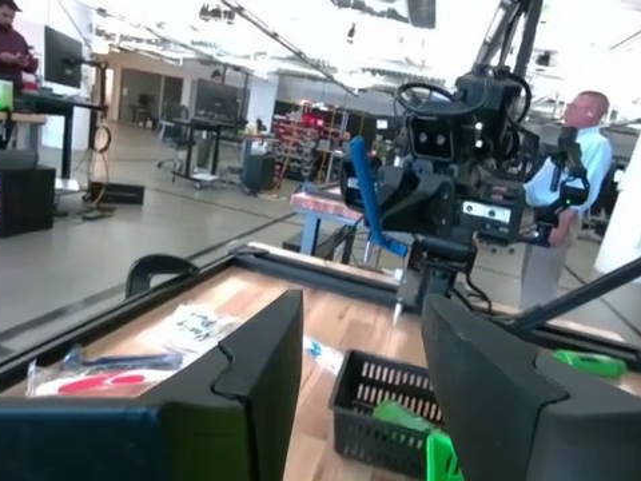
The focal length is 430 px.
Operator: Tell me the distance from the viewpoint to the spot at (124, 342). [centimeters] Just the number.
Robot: 47.4
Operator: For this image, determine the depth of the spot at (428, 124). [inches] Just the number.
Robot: 15.6
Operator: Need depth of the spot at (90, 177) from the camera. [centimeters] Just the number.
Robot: 364.2
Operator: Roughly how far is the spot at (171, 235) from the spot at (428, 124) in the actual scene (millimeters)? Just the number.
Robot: 3289
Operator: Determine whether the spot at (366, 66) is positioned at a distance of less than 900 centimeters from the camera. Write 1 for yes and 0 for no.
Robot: 1
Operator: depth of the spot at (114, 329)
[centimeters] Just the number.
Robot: 49.8
